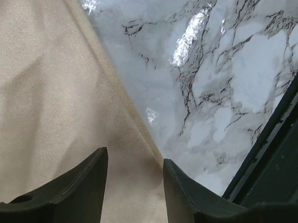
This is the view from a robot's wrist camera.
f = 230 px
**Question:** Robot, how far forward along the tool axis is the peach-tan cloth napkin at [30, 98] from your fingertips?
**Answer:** 31 mm

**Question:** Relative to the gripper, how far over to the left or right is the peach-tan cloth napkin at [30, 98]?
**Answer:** 65 mm left

